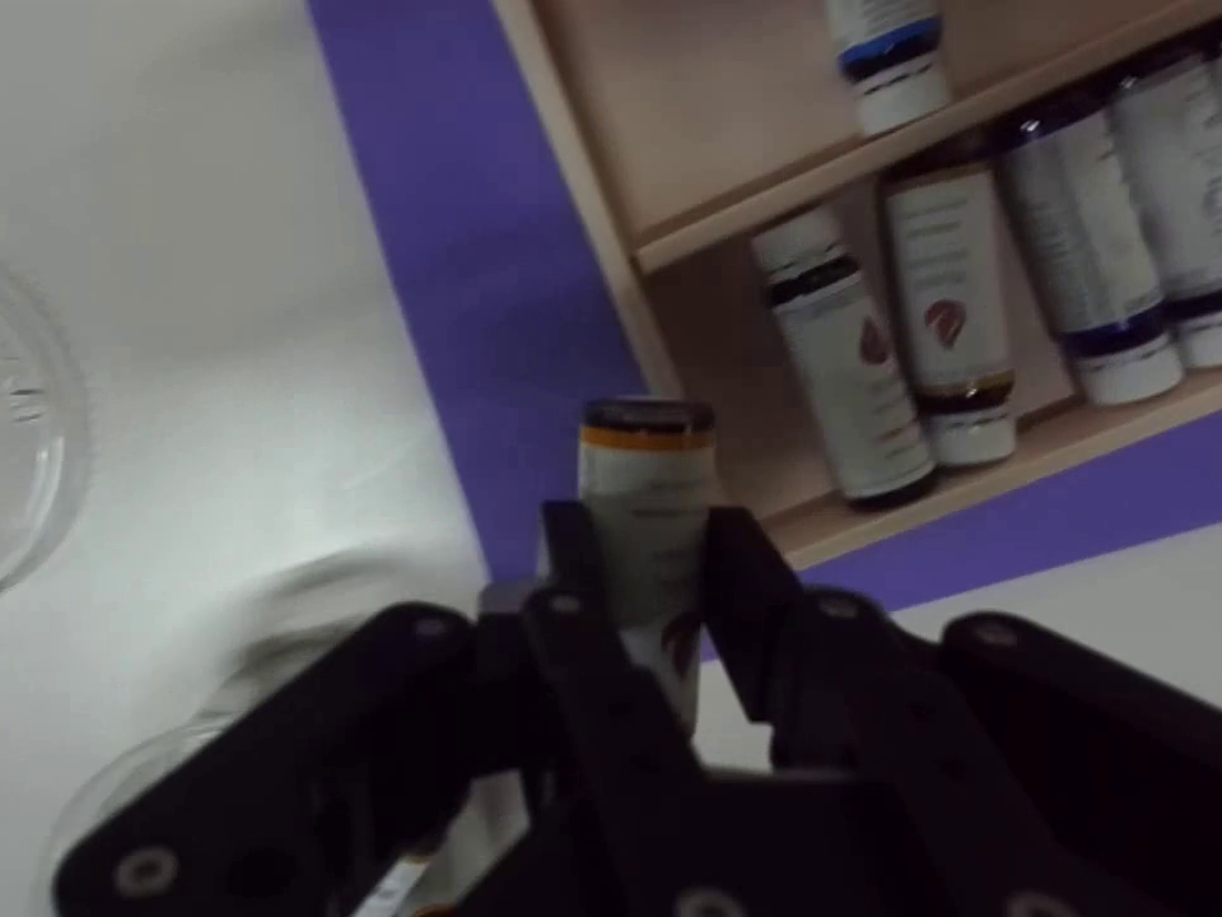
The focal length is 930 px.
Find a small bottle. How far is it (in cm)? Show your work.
Pixel: (836, 333)
Opposite edges: (793, 219), (899, 504)
Size in the image = √((899 − 793)² + (504 − 219)²) = 304 px
Real size ≈ 7.9 cm
Depth = focal length × real size ÷ size in the image = 930 × 7.9 ÷ 304 = 24.2 cm
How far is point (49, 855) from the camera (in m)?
0.303
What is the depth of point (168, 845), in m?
0.084
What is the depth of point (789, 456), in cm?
26.3
